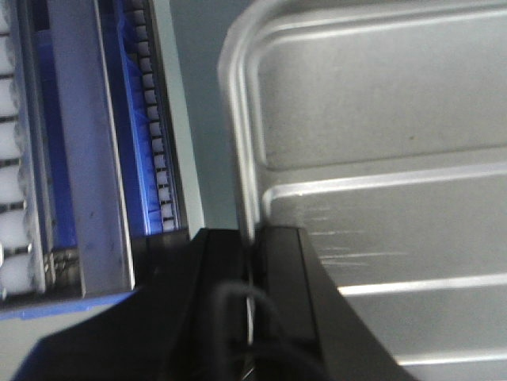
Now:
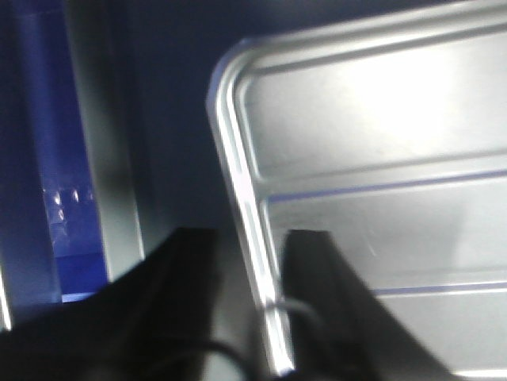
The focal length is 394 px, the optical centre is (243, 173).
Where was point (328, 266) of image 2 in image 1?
on the gripper
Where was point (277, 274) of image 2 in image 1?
[255, 168]
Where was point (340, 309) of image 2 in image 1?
on the gripper
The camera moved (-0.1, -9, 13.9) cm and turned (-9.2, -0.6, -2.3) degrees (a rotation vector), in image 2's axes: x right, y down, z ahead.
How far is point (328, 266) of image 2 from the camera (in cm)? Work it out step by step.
Match in image 1: it moves with the camera, so can't triangulate
Depth by eye ≈ 9.4 cm
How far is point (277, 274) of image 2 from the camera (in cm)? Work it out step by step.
Match in image 1: (255, 168)
Lens distortion: small
Corrected for the turn = (255, 168) rotated by (9.2, 0.6, 2.3) degrees = (261, 105)
Parallax in y = 105 - 274 = -169 px
Pixels from centre = 105 - 173 = -68 px
Depth = (focal length · move down - pixels from centre · move ahead) / parallax = (394 · (-9) - (-68) · 13.9) / (-169) = (-3546 - (-945.2)) / (-169) = -2600.8 / (-169) = 15.4 cm
